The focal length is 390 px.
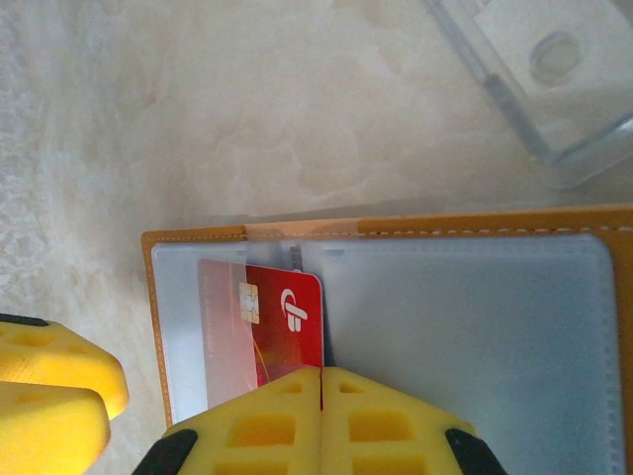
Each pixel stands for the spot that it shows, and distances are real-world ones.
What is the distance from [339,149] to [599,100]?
5.2cm

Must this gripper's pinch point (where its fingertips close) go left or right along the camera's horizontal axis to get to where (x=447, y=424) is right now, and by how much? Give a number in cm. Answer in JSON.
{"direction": "right", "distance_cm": 2.1}

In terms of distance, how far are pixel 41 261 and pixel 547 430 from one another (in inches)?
12.73

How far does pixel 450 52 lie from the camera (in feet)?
0.24

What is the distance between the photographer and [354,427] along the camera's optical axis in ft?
0.23

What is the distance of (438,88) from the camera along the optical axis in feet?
0.25

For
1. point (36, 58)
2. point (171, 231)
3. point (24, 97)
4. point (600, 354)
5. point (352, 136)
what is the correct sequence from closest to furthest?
point (600, 354) < point (352, 136) < point (171, 231) < point (36, 58) < point (24, 97)

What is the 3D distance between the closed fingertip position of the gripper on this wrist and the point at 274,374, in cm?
1.9

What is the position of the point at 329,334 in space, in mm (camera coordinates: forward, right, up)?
(96, 3, -23)

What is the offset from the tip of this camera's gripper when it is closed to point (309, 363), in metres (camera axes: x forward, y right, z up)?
(0.004, -0.003, 0.005)

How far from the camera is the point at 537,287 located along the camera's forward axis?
0.07m

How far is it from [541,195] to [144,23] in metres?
0.15

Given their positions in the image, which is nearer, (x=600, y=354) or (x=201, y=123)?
(x=600, y=354)

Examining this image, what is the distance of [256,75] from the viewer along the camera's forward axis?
0.11 meters

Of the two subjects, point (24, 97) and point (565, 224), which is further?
point (24, 97)

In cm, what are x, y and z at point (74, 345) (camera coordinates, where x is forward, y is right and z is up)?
(11.2, -7.1, -3.0)

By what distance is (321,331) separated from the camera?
9.3 centimetres

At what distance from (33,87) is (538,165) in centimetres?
29.2

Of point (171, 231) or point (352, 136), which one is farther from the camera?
point (171, 231)

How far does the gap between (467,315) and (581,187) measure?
0.095 ft

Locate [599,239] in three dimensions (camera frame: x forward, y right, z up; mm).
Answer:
(59, 43, 0)

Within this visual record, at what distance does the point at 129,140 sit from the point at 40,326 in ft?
0.28

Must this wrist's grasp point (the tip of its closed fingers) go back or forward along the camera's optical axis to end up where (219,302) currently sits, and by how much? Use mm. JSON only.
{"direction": "forward", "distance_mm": 33}

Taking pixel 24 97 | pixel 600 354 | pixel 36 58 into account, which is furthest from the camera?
pixel 24 97

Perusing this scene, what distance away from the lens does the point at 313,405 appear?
0.234 ft

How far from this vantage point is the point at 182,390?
0.15 metres

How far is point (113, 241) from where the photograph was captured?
191 mm
